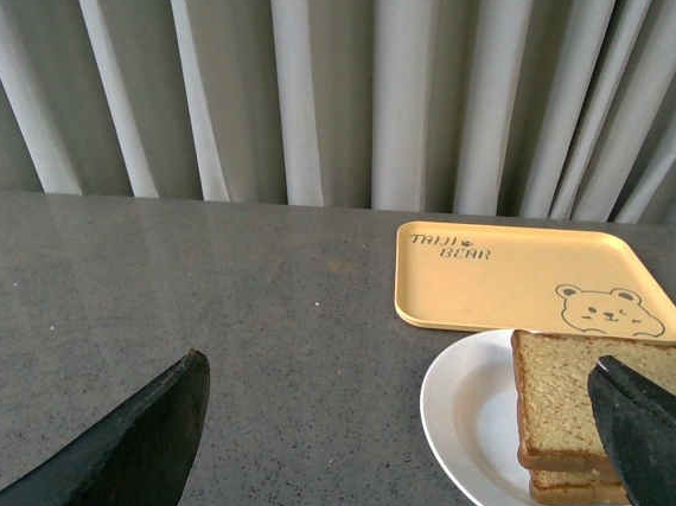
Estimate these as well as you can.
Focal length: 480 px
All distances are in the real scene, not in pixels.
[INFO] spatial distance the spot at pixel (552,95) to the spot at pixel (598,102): 57 mm
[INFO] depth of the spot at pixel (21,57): 658 mm
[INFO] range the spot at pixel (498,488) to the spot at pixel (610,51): 519 mm
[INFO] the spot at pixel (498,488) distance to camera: 311 mm
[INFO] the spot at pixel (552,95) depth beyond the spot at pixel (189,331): 126 mm
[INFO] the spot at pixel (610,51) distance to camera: 559 mm
